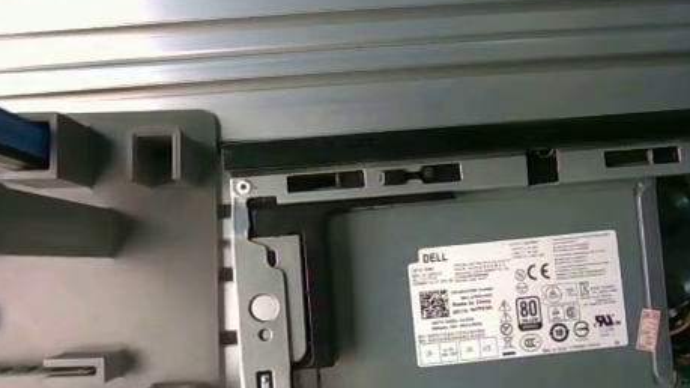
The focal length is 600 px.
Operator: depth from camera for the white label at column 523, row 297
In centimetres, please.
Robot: 22
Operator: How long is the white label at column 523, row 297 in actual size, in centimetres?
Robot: 8
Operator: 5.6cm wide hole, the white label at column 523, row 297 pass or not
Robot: Yes
